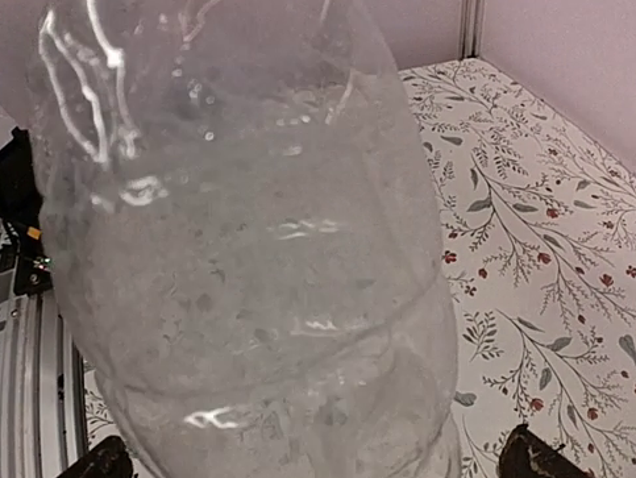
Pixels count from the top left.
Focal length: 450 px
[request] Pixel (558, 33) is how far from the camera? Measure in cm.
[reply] Pixel (558, 33) sits about 57.7 cm away.
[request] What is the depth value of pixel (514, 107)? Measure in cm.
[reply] Maybe 63.6 cm.
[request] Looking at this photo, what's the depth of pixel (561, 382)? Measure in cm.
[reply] Roughly 33.6 cm.
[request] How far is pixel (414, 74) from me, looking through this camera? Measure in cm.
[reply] Close to 72.1 cm.
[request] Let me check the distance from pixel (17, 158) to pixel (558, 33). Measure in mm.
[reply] The distance is about 757 mm.
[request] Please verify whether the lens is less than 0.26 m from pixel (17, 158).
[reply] Nope
